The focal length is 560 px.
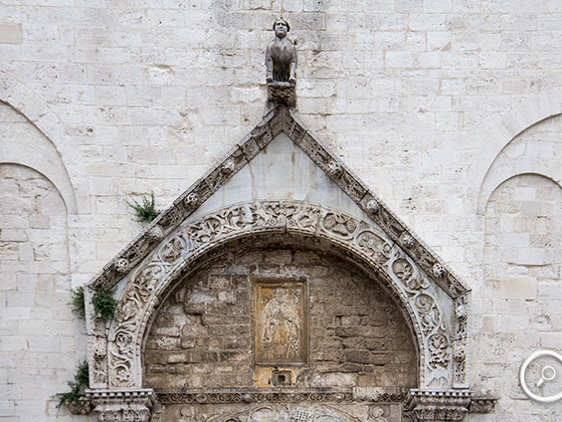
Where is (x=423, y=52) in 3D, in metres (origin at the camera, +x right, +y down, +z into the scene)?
(1.60, -1.78, 6.30)

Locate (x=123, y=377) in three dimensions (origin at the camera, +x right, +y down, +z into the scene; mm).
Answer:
(-1653, 1752, 5906)

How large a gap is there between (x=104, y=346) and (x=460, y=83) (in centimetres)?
481

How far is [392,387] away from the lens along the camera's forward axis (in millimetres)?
6412

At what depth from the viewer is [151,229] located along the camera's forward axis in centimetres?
580

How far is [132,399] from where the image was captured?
5.89m

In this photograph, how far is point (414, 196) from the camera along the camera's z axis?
6318 millimetres

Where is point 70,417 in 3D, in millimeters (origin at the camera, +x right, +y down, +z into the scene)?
(-2326, 2277, 6198)

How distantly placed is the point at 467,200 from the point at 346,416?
9.24 feet

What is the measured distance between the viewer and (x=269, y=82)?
5.65 m

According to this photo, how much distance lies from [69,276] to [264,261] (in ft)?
7.10

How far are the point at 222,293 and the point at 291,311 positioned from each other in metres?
0.83

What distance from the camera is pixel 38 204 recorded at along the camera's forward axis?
20.4ft

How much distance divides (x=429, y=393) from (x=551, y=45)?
409 cm

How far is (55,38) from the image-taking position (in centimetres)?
617

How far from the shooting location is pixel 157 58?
624cm

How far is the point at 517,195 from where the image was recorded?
6.35 meters

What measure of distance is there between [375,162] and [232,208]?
170cm
